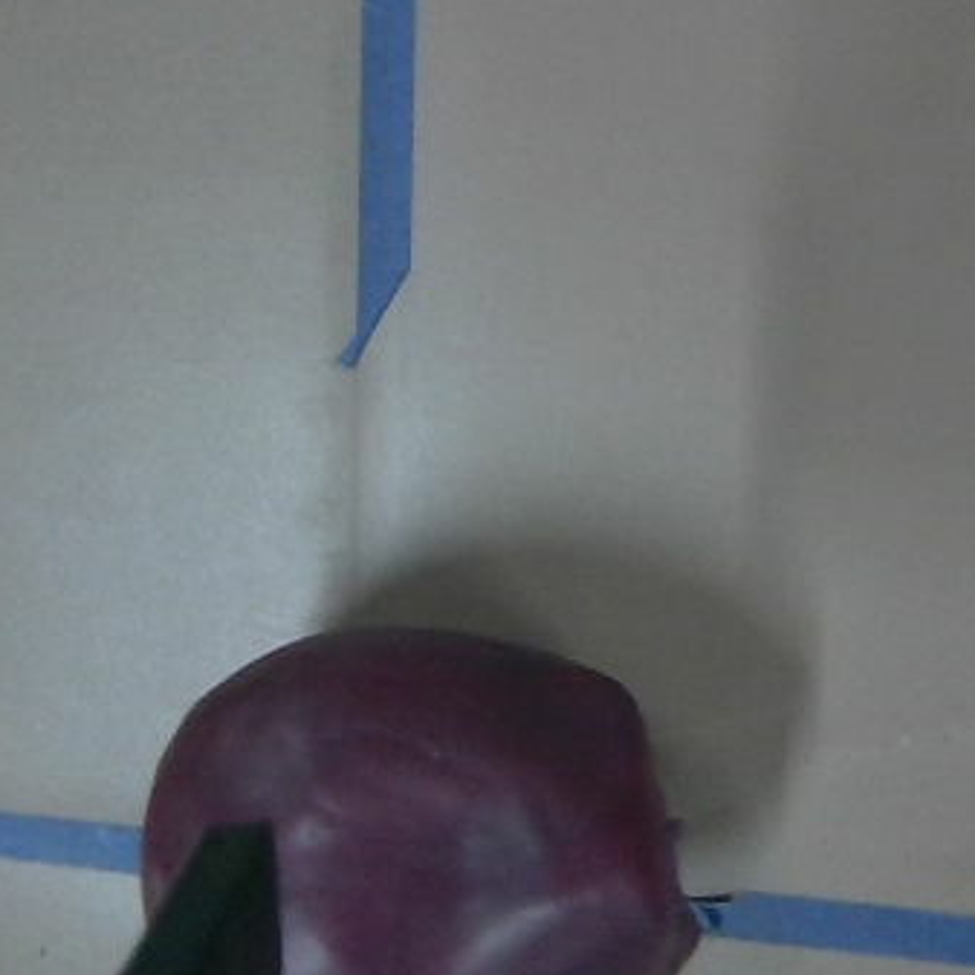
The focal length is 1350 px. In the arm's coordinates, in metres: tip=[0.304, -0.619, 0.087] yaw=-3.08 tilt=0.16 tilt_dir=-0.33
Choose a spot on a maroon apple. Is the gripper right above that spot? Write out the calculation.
Maroon apple: at (452, 785)
Where the gripper would land: (717, 651)
Gap right in the picture ≈ -0.035 m
Gap up in the picture ≈ -0.007 m
Picture right, in the arm's axes = (cos(yaw), sin(yaw)) = (cos(-3.08), sin(-3.08)) = (-0.998, -0.062)
Picture up, in the arm's axes = (-sin(yaw), cos(yaw)) = (0.062, -0.998)
Move = gap right * picture right + gap up * picture up = -0.035 * (-0.998, -0.062) + (-0.007) * (0.062, -0.998) = (0.034, 0.009) m
New position = tip + move = (0.304, -0.619) + (0.034, 0.009) = (0.338, -0.610) m
Length of the move = sqrt(0.034^2 + 0.009^2) = 0.035 m
Lined up (within 0.02 m)? 0.035 >= 0.02, so no
